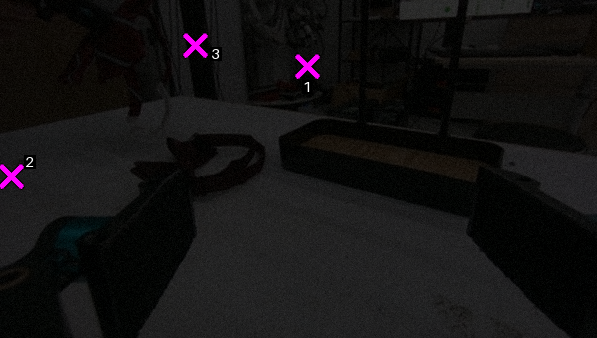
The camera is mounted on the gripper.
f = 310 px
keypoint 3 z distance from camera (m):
1.391
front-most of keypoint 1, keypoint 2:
keypoint 2
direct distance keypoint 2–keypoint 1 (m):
3.391
